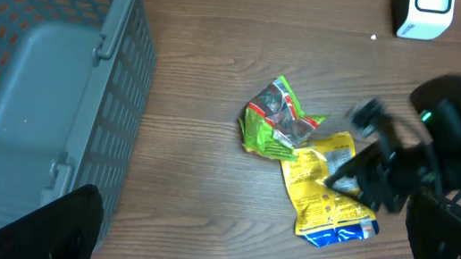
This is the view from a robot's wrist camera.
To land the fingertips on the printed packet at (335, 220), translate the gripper 0.137m right, 0.310m down and 0.263m forward.
